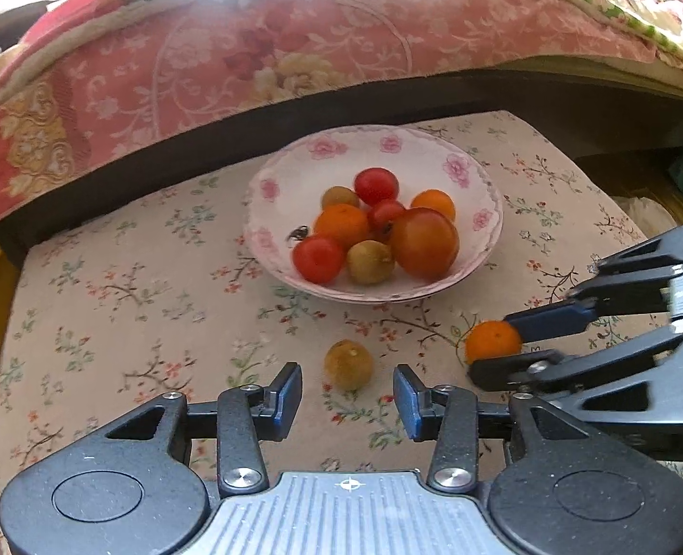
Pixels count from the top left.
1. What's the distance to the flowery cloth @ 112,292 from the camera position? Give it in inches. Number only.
9.4
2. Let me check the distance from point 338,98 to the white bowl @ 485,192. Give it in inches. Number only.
6.7
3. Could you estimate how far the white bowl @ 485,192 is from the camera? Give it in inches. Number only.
9.4
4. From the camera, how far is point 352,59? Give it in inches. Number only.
11.4
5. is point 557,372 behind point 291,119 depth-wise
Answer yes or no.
no
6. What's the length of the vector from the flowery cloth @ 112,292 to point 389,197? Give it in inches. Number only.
8.8
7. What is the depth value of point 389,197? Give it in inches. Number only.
9.8
